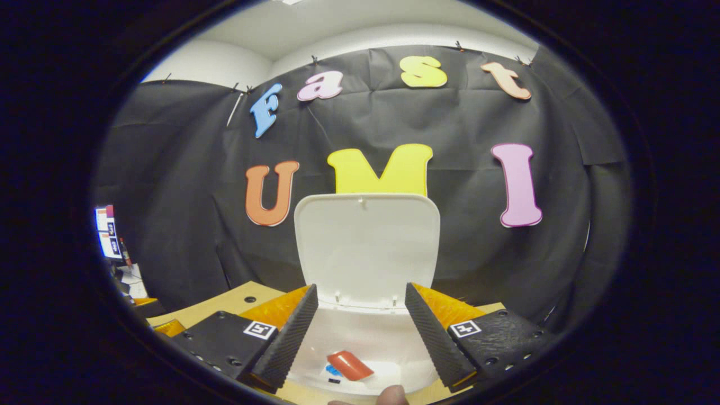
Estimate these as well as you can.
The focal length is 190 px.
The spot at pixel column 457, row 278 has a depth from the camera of 0.469 m.
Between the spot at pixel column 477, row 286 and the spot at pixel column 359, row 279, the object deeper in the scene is the spot at pixel column 477, row 286.
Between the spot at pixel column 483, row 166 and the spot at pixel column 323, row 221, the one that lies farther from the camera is the spot at pixel column 483, row 166.
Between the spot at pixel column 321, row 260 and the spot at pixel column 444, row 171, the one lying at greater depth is the spot at pixel column 444, row 171.
